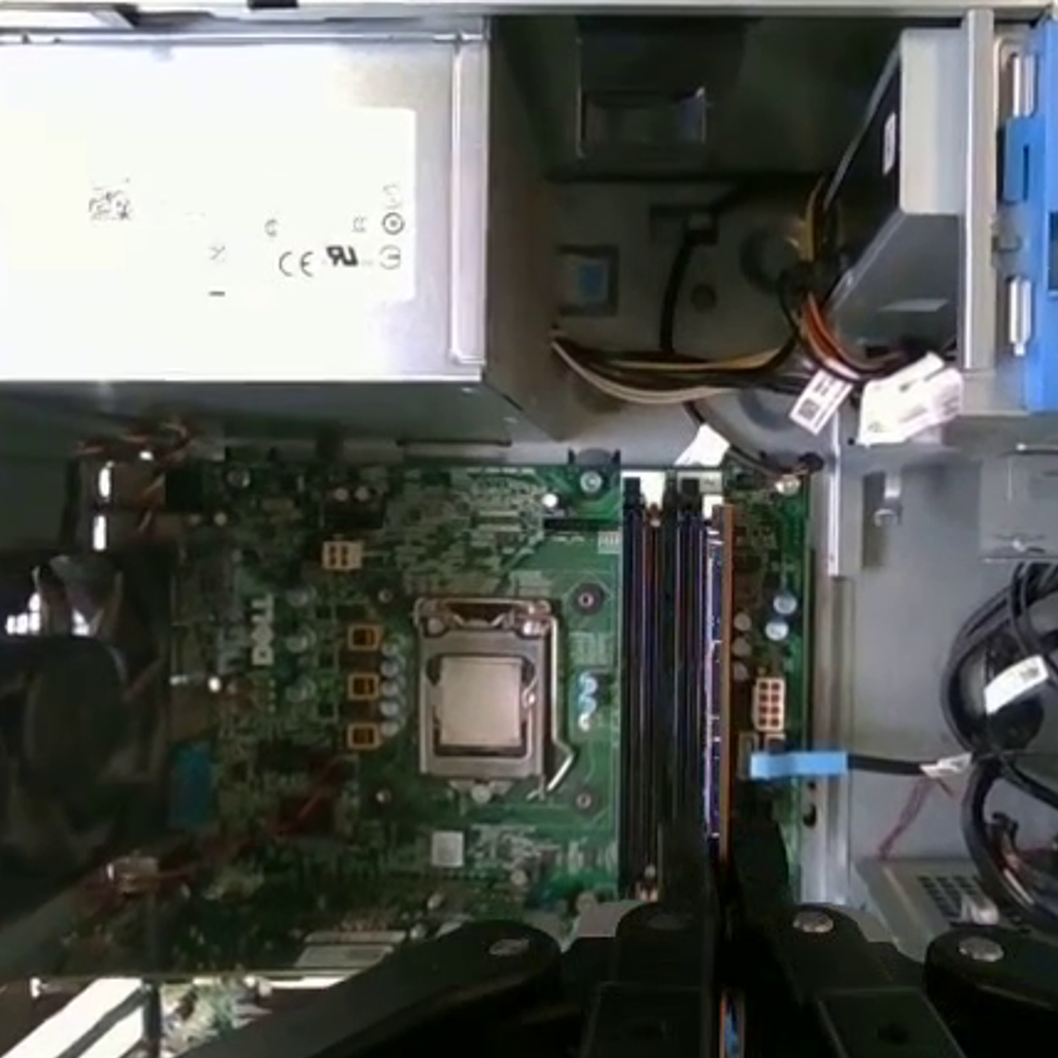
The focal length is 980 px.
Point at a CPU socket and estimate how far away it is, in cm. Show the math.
Location: (488, 693)
Endpoints: (484, 599), (484, 779)
Size in pixels = 779 - 599 = 180 px
Physical size ~ 6.7 cm
Depth = focal length * physical size / size in pixels = 980 * 6.7 / 180 = 36.5 cm
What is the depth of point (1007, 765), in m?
0.341
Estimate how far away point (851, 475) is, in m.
0.360
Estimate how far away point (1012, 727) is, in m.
0.344
